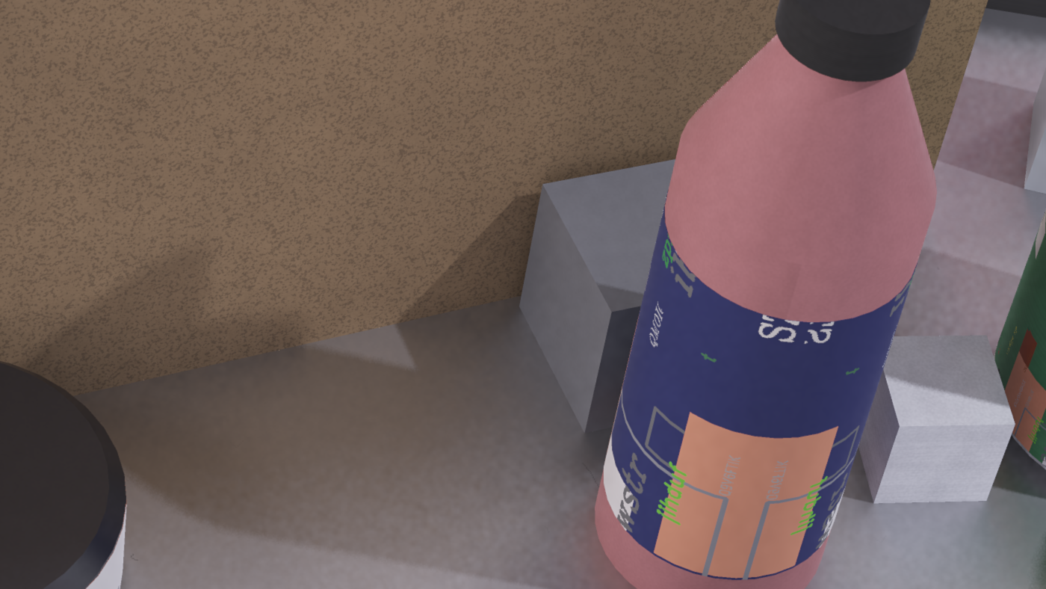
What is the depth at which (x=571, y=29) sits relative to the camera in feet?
2.407

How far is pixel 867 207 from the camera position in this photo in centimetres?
64.5

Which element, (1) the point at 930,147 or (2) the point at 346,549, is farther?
(1) the point at 930,147

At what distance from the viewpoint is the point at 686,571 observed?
0.725 m

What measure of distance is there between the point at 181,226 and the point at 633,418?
117 millimetres

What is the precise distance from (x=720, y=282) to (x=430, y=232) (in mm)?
126

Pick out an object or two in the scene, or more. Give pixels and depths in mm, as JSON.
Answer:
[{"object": "cube", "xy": [936, 421], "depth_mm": 749}]

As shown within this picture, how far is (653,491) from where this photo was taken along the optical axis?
0.715 m

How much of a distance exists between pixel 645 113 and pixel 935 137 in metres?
0.098

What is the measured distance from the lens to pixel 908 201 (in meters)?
0.653

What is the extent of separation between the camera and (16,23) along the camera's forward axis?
661 millimetres

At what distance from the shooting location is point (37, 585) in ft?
2.207

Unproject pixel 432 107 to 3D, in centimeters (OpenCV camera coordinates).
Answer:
(-2.1, -4.5, 73.4)

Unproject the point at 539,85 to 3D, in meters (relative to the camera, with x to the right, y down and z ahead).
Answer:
(0.004, -0.051, 0.744)

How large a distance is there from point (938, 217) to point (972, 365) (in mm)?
87

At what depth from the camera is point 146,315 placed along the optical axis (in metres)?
0.747

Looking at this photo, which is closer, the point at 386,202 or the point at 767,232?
the point at 767,232

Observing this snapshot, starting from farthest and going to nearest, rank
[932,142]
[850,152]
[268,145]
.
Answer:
[932,142] → [268,145] → [850,152]
